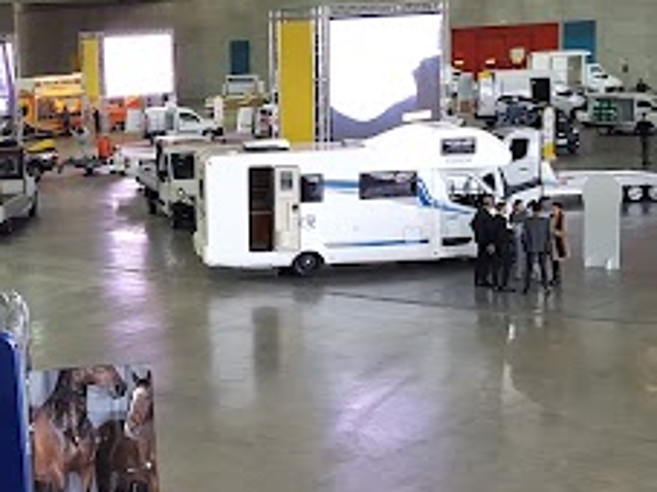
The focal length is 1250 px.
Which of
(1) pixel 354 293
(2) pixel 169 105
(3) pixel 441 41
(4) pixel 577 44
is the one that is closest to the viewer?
(1) pixel 354 293

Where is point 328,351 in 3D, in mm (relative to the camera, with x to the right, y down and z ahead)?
(-17, 1290, 15480)

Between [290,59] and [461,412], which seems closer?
[461,412]

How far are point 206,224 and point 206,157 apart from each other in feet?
3.60

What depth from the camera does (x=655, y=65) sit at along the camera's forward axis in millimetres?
51667

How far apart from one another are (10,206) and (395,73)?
28.6 ft

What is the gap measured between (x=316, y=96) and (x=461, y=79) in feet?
62.2

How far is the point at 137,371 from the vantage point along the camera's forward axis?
26.6 ft

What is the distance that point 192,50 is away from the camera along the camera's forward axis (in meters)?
66.9

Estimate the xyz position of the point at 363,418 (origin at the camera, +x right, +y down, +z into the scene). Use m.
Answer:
(0.33, 1.71, 12.67)

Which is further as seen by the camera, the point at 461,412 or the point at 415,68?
the point at 415,68

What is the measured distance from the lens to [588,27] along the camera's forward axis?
174 ft

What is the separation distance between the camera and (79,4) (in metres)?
71.7

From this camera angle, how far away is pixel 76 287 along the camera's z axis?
19.7m

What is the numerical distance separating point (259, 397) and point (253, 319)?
401cm

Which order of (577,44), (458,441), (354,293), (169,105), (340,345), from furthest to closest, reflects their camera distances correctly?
1. (577,44)
2. (169,105)
3. (354,293)
4. (340,345)
5. (458,441)

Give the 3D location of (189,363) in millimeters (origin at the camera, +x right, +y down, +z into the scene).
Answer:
(-1654, 1403, 14890)

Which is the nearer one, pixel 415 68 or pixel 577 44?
pixel 415 68

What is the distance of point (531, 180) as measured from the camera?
22960 mm

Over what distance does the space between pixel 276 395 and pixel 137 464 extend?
5.36m

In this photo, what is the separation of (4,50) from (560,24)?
25.8m

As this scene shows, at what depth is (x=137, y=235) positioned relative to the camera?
25.2 meters

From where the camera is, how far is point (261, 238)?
20273 millimetres
